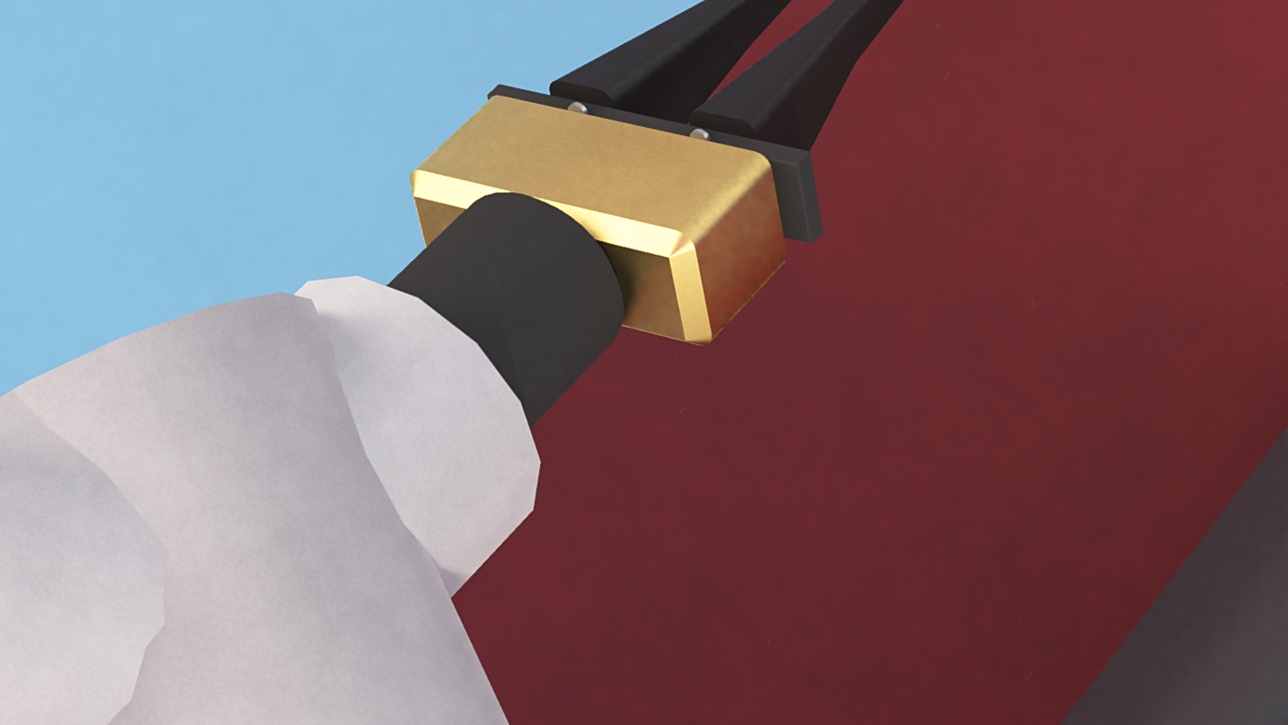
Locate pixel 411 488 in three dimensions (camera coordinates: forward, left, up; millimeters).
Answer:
(770, 47, -26)

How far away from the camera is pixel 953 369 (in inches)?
84.10

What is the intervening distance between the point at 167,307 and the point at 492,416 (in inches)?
18.92

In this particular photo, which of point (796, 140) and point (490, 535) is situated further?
point (796, 140)

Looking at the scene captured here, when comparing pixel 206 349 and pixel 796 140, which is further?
pixel 796 140

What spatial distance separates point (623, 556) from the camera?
2.121 metres

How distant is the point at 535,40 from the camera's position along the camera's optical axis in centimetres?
126.3

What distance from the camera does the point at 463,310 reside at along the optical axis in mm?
809

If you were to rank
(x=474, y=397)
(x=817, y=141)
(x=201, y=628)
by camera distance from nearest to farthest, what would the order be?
1. (x=201, y=628)
2. (x=474, y=397)
3. (x=817, y=141)

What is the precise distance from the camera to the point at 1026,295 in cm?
214.2

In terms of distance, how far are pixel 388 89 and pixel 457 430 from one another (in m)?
0.494

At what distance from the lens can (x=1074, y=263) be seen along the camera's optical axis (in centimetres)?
214.5

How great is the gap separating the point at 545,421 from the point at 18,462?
1412mm

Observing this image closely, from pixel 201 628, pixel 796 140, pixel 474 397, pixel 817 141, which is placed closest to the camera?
pixel 201 628

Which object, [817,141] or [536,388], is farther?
[817,141]

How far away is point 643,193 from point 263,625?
0.524 feet

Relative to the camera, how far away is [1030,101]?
7.087 ft

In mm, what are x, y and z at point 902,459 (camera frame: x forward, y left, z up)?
(2128, -145, -55)

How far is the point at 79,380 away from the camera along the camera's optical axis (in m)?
0.736

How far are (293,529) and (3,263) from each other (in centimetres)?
53.9

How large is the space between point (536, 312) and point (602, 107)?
81 mm

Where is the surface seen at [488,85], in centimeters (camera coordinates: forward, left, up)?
(126.1, 5.2, 9.2)

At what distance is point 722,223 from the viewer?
83.4 cm
